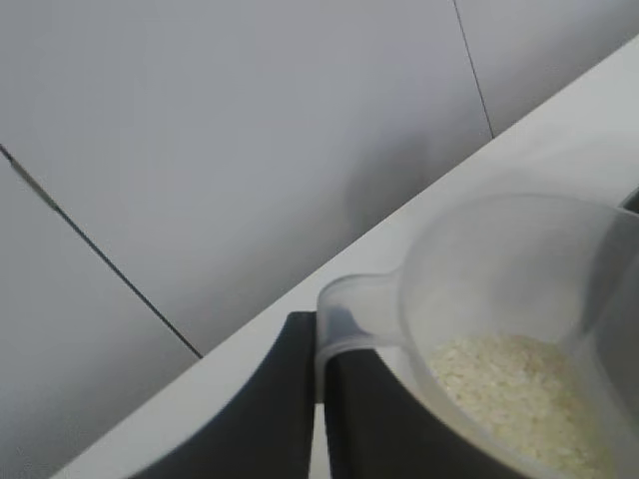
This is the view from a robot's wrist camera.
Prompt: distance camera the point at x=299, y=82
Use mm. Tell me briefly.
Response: It's about 429 mm away.

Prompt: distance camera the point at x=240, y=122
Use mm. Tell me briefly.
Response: It's about 415 mm away.

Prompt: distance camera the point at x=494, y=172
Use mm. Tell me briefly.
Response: It's about 448 mm away.

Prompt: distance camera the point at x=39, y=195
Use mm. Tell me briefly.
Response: It's about 357 mm away.

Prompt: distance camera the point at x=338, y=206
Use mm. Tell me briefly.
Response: It's about 499 mm away.

